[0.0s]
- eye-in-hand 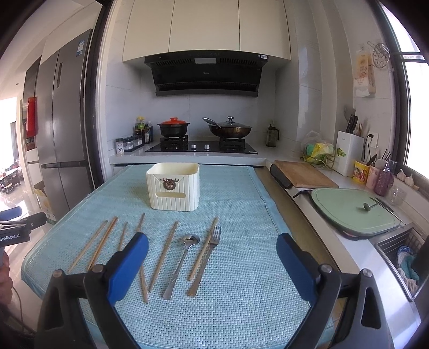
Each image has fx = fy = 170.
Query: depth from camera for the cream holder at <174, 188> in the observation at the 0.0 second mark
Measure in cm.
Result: 48.3 cm
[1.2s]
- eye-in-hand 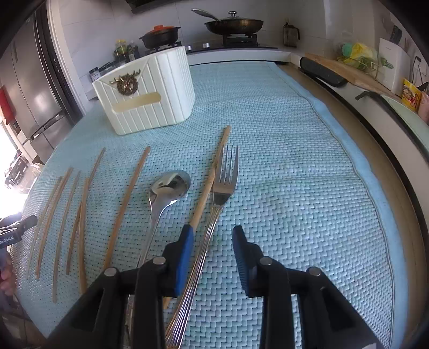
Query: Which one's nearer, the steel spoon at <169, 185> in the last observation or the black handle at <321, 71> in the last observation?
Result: The steel spoon
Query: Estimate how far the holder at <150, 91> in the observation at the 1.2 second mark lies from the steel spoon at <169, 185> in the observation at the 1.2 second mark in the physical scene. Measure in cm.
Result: 15.2 cm
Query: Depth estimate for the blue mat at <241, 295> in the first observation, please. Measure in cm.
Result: 25.3 cm
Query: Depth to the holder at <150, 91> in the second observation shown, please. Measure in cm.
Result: 20.7 cm
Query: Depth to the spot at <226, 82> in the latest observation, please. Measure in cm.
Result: 37.1 cm
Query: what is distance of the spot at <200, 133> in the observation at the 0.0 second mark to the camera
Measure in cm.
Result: 144.3 cm
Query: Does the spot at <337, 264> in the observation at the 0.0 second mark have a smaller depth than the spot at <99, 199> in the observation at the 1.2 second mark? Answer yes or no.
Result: No
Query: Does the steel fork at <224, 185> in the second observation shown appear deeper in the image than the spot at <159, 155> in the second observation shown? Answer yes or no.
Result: No
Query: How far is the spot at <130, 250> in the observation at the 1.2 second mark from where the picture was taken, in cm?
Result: 13.9 cm
